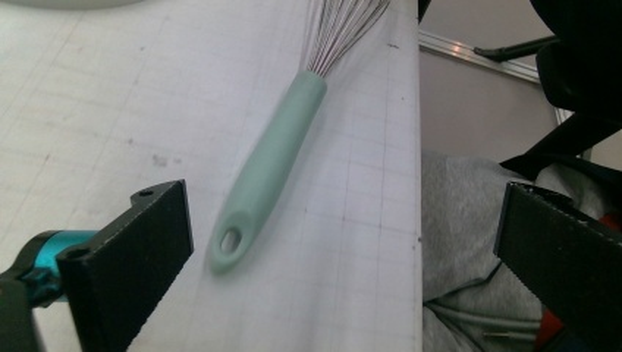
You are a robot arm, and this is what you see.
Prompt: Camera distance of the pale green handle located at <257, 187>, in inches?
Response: Approximately 6.5 inches.

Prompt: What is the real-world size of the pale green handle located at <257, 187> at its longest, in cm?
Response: Approximately 12.7 centimetres.

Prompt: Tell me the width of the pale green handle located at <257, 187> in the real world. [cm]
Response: Approximately 2.4 centimetres.

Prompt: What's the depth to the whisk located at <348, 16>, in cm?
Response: Approximately 26.3 centimetres.

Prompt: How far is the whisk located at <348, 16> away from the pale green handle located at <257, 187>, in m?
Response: Approximately 0.179 metres.

